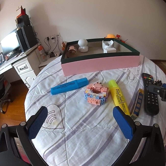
The estimated depth of the yellow highlighter at pixel [118, 95] from the camera is 16cm.
The picture puts the pink box at pixel [99, 63] at a depth of 24cm.
The z-distance from the camera to the blue highlighter at pixel [68, 86] is 20cm.
The distance separating the small blue-and-yellow box at pixel [138, 102] and the white figurine at pixel [83, 45] is roughly 33cm.
Measured in 3D, the distance from the blue highlighter at pixel [68, 86] to the wooden floor at pixel [15, 102] is 164cm.
Comparing how far the small blue-and-yellow box at pixel [138, 102] and the spot at pixel [103, 69] are from the camera, the nearer is the small blue-and-yellow box at pixel [138, 102].
